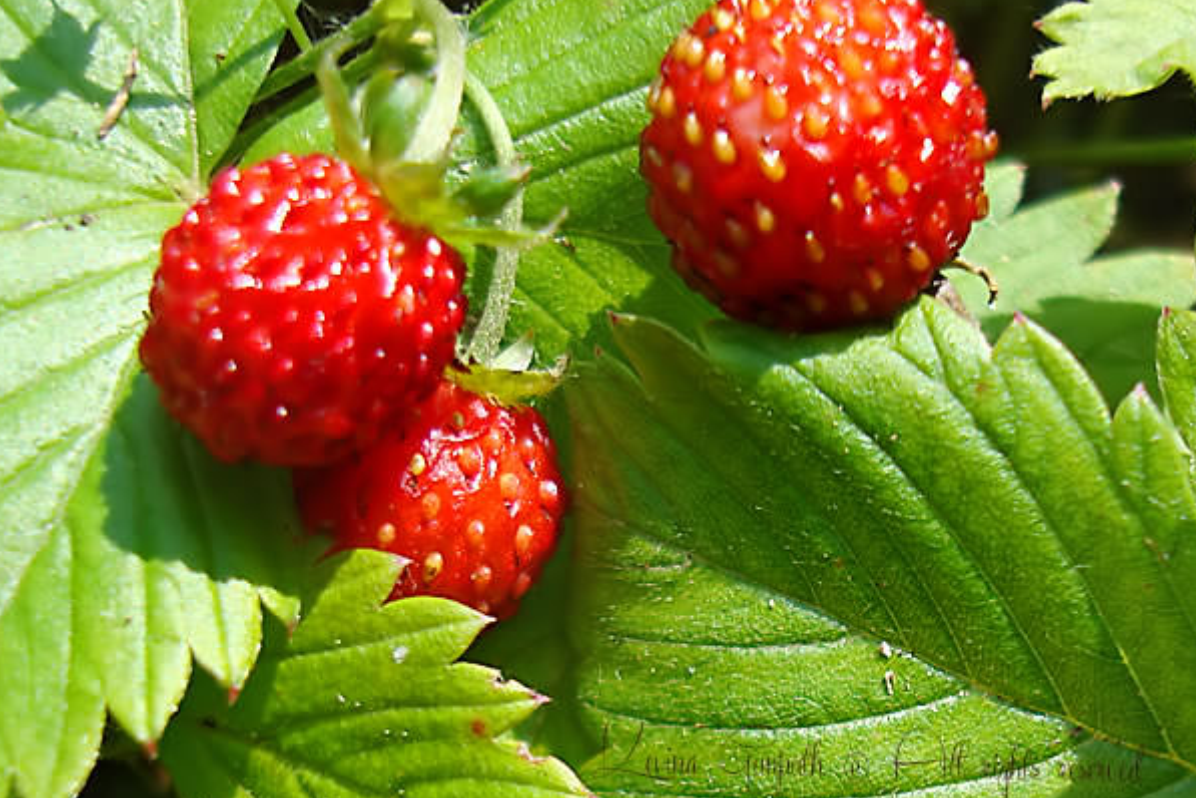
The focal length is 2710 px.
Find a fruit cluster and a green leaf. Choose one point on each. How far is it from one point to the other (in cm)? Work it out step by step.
Fruit cluster: pixel (349, 377), depth ≈ 9.3 cm
Green leaf: pixel (910, 648), depth ≈ 10.0 cm
Offset in the image plane ≈ 2.2 cm
Depth offset = 10.0 - 9.3 = 0.7 cm
Straight-line distance = √(offset in the image plane² + depth offset²) = √(2.2² + 0.7²) = 2.3 cm
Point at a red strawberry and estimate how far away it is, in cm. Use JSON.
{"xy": [818, 151], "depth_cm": 9.3}
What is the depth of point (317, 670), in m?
0.100
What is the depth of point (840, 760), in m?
0.100
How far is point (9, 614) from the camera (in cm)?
9.5
